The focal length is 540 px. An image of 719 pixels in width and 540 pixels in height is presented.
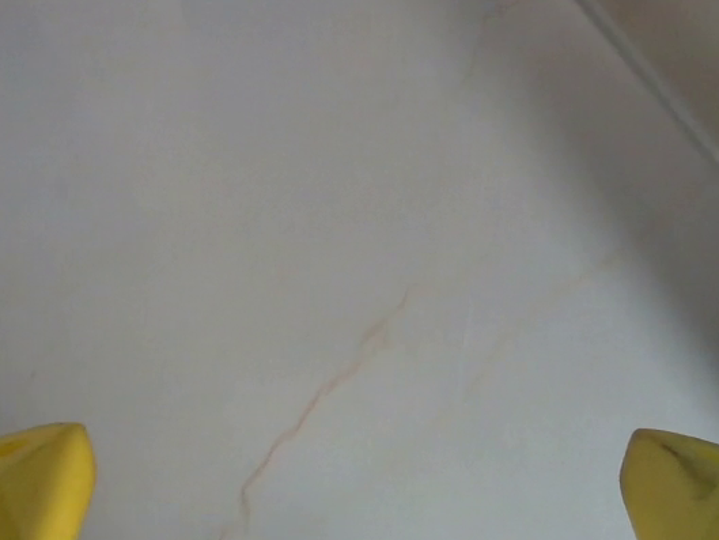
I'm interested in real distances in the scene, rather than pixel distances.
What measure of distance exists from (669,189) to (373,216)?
0.509 feet

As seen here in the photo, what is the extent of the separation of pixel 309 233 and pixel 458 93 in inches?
4.73

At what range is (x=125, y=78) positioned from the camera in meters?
0.27

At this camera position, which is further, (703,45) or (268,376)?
(703,45)

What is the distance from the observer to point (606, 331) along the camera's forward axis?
9.17 inches

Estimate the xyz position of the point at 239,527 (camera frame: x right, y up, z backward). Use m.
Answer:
(-0.041, -0.089, -0.184)

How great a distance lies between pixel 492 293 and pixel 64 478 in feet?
0.61

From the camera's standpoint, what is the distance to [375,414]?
0.21 meters

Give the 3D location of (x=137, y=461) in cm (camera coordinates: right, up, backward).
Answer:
(-8.0, -6.9, -19.0)

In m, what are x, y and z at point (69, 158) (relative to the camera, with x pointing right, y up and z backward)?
(-0.135, 0.052, -0.244)

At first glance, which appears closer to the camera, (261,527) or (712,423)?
(261,527)

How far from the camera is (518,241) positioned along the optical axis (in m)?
0.25

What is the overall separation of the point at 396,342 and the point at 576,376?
0.08 meters

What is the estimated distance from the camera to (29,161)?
241 mm

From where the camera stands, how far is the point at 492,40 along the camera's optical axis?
310mm

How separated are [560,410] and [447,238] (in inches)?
3.41

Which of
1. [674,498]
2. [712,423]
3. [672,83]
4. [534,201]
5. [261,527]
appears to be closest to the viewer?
[674,498]

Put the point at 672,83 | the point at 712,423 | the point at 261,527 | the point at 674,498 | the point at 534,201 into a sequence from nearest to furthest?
the point at 674,498 < the point at 261,527 < the point at 712,423 < the point at 534,201 < the point at 672,83

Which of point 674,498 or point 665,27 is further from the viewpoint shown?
point 665,27

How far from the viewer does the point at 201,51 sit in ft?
0.93

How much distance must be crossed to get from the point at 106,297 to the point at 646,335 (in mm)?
230

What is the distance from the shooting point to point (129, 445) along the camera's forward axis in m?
0.19

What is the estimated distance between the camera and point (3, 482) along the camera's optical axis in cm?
7.2
